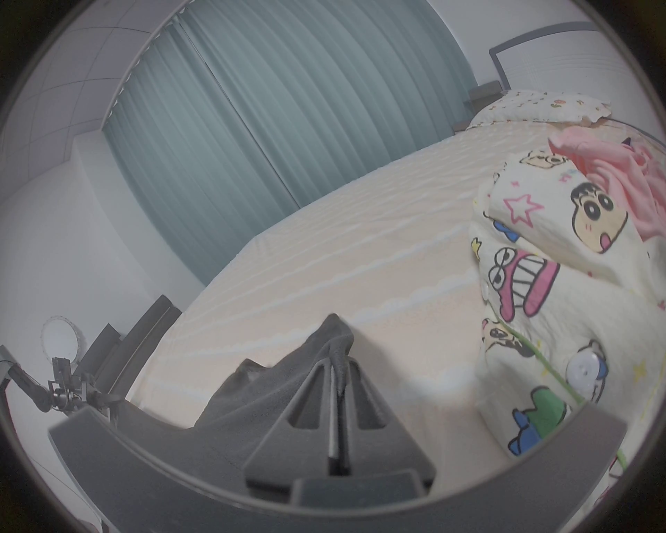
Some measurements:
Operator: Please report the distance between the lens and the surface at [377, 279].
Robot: About 20.3 centimeters.
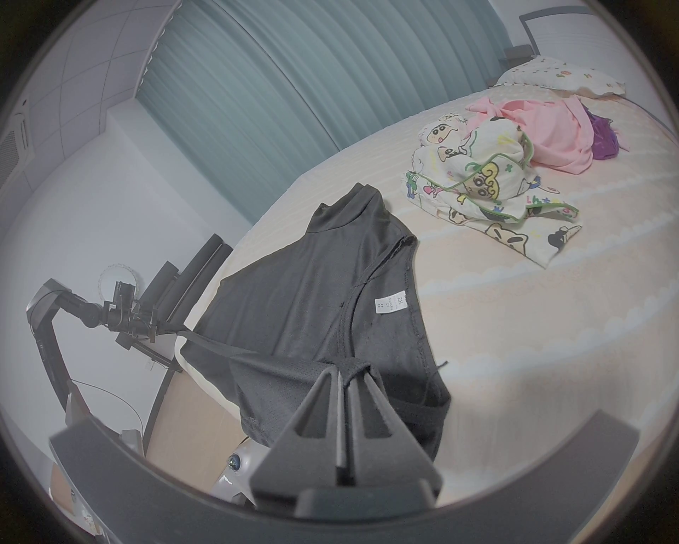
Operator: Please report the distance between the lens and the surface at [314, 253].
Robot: About 32.8 centimeters.
